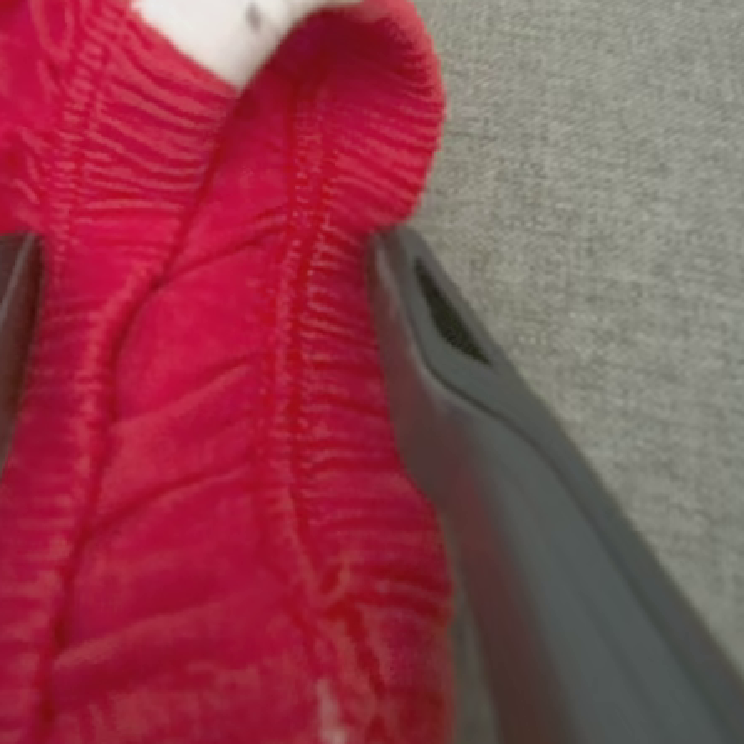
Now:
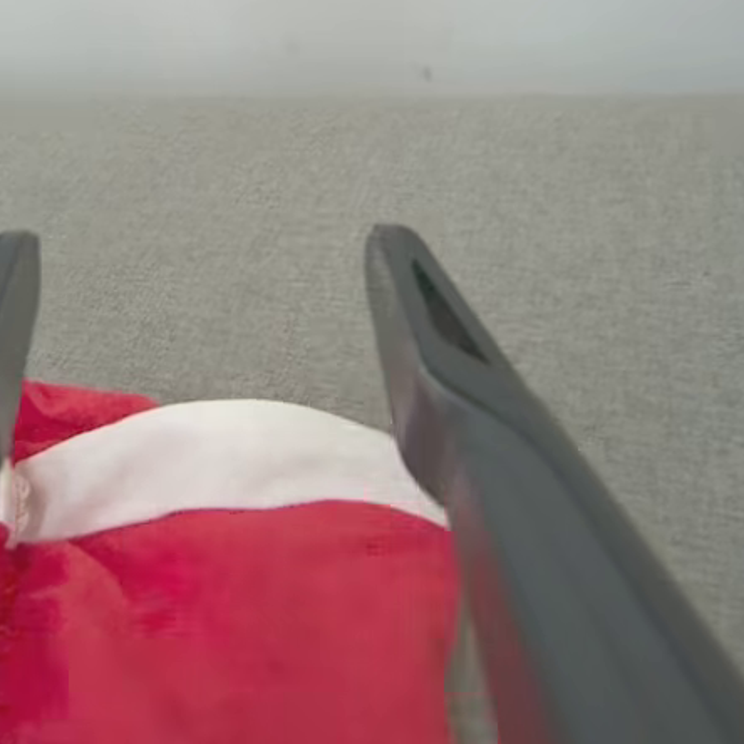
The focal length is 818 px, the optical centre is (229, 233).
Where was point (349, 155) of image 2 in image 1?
out of view
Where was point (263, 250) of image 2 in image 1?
out of view
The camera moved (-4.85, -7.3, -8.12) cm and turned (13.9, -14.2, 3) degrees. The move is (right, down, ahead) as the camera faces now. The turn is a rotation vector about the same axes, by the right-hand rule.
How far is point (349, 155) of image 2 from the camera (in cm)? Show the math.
Same point in image 1: out of view, so can't triangulate
Estimated depth: about 35.6 cm
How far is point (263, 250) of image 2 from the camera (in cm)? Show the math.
Same point in image 1: out of view, so can't triangulate
Estimated depth: about 31.8 cm
